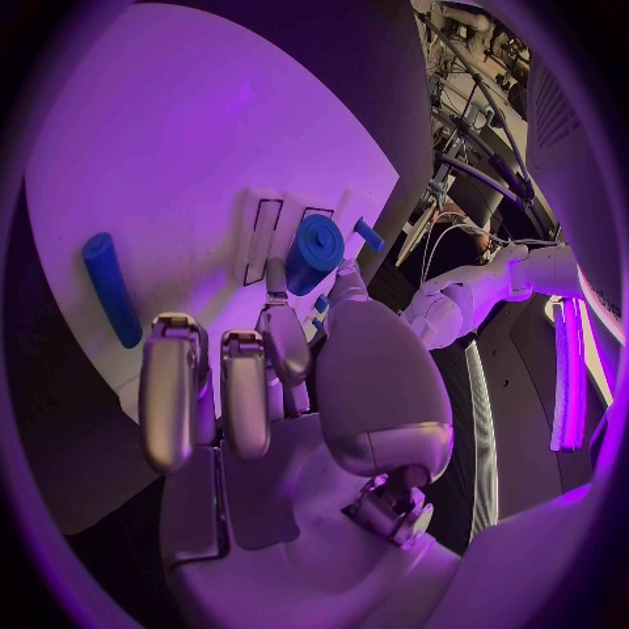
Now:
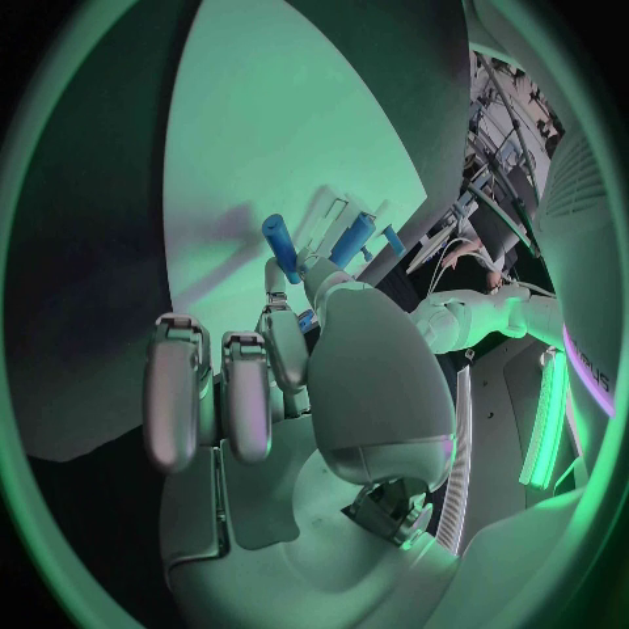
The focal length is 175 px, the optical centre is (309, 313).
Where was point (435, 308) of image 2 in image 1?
[431, 298]
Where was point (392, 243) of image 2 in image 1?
[367, 238]
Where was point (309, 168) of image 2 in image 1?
[213, 175]
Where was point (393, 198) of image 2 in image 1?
[357, 185]
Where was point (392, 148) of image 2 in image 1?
[335, 119]
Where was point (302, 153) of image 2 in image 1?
[193, 160]
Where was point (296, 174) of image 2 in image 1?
[197, 190]
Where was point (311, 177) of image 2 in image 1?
[221, 186]
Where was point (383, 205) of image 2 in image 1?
[345, 196]
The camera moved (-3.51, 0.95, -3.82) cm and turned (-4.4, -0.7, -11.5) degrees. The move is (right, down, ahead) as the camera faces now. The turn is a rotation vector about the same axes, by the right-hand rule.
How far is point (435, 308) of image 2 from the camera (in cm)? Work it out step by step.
Same point in image 1: (431, 298)
Lens distortion: too large to triangulate
Depth by eye ≈ 31.6 cm
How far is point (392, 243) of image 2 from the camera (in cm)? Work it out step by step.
Same point in image 1: (367, 238)
Lens distortion: too large to triangulate
Depth by eye ≈ 24.5 cm
